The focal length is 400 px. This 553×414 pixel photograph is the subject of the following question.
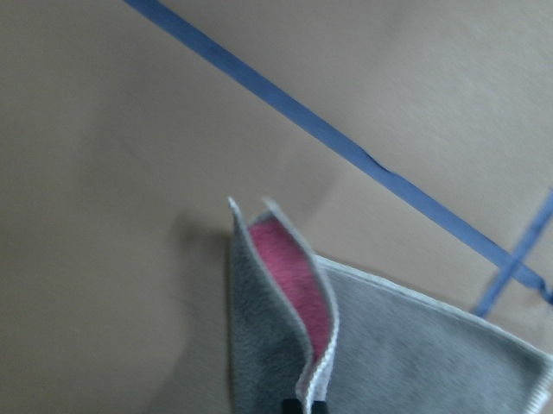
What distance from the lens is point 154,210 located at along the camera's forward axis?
206mm

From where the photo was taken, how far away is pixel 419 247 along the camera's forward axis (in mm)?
225

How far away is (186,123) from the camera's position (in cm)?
20.5

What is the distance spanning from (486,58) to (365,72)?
71 millimetres

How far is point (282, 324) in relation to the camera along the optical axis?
0.637ft

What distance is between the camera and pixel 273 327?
196mm

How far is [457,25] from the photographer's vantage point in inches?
8.65

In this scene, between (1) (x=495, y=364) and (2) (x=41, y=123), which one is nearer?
(2) (x=41, y=123)

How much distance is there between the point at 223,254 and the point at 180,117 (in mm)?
74

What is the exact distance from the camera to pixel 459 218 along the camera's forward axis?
0.227 meters

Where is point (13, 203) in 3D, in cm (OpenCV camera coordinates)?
(-13.0, -0.3, 19.7)

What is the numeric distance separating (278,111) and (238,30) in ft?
0.149

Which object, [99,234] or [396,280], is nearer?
[99,234]

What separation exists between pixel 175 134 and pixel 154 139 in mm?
11

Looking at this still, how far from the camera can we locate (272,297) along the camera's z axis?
0.649 feet

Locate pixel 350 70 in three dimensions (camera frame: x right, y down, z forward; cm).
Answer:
(3.9, -7.4, 21.4)

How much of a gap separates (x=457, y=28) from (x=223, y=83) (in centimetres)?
13.2

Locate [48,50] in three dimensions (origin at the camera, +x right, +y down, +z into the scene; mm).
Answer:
(-111, -77, 194)

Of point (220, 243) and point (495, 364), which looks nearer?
point (220, 243)

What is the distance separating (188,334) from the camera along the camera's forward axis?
211mm

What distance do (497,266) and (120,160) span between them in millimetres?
216
